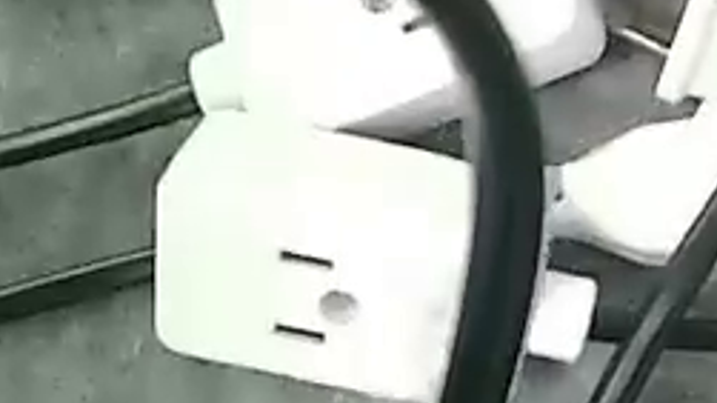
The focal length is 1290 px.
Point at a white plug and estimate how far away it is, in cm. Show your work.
Position in the image: (312, 250)
Endpoints: (281, 373), (331, 135)
Size in pixels = √((331 − 281)² + (373 − 135)²) = 243 px
Actual size ≈ 3.1 cm
Depth = focal length × actual size / size in pixels = 1290 × 3.1 / 243 = 16.5 cm
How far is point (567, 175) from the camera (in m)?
0.176
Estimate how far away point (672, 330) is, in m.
0.173
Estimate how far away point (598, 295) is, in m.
0.181
